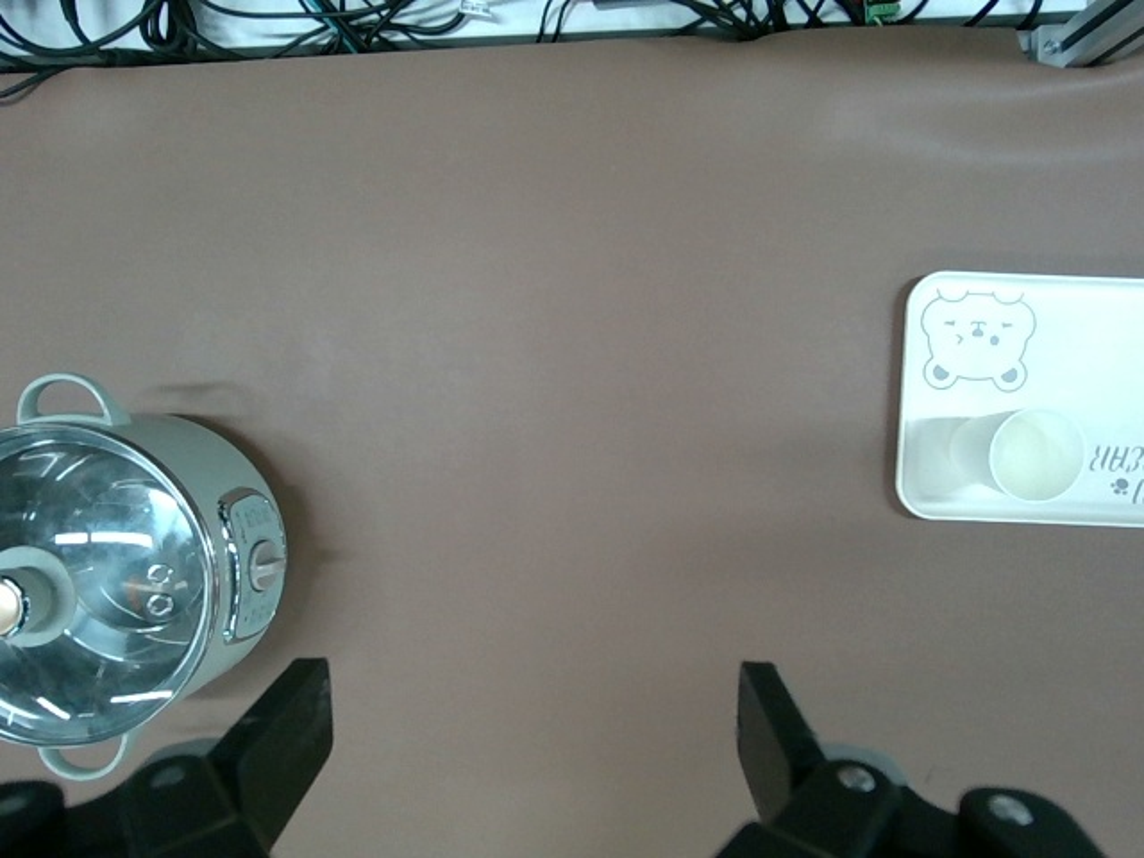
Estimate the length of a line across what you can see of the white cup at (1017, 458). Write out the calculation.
Actual size ≈ 6.8 cm
Edges: (1017, 412), (1017, 497)
Size in pixels = 497 - 412 = 85 px
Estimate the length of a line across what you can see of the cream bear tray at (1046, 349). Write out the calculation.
Actual size ≈ 22.0 cm
Edges: (1018, 520), (1028, 275)
Size in pixels = sqrt((1028 - 1018)^2 + (520 - 275)^2) = 245 px
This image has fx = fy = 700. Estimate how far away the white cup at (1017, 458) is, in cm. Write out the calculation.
Depth = focal length * actual size / size in pixels = 700 * 6.8 / 85 = 56.0 cm
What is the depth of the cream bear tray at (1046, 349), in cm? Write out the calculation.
Depth = focal length * actual size / size in pixels = 700 * 22.0 / 245 = 62.9 cm
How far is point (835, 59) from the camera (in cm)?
61.5
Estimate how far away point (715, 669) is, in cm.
63.7
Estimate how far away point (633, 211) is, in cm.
62.2
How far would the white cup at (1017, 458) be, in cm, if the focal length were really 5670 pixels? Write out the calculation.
Depth = focal length * actual size / size in pixels = 5670 * 6.8 / 85 = 453.6 cm
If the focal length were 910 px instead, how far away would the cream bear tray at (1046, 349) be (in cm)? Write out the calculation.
Depth = focal length * actual size / size in pixels = 910 * 22.0 / 245 = 81.7 cm
